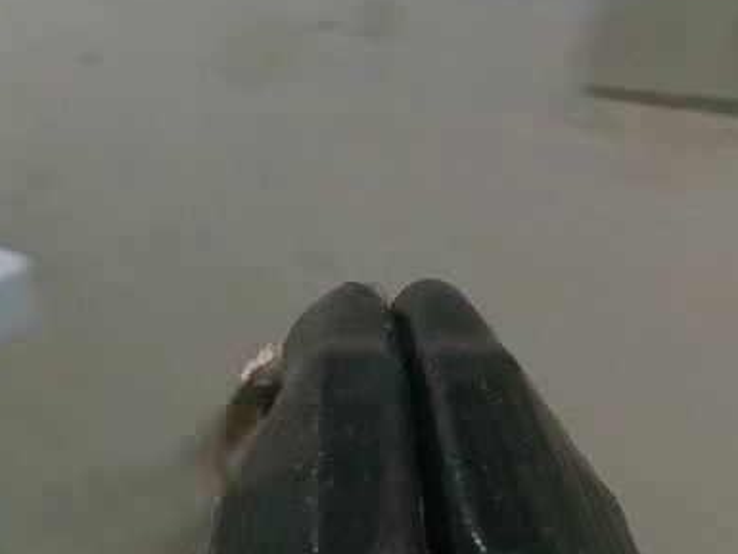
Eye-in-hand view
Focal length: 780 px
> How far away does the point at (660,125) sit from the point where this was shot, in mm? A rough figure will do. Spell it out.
Four hundred sixty-eight millimetres
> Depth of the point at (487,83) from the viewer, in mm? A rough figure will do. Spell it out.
Five hundred five millimetres
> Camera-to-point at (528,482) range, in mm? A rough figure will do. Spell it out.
Sixty-three millimetres
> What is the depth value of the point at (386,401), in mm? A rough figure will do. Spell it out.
Seventy millimetres
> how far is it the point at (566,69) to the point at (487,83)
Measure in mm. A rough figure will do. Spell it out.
Fifty millimetres
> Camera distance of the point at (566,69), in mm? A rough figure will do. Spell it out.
Four hundred eighty millimetres
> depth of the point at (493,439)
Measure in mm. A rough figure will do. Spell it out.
Sixty-six millimetres
